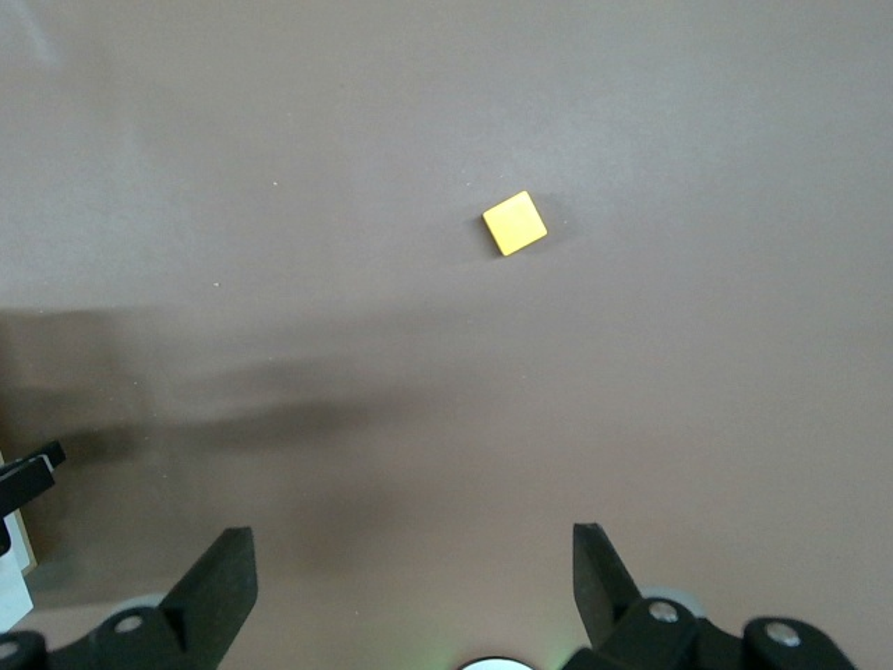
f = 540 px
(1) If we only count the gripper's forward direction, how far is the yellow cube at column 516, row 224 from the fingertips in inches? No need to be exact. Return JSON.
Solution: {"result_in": 16}
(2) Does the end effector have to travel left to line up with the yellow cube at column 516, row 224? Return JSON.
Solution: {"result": false}
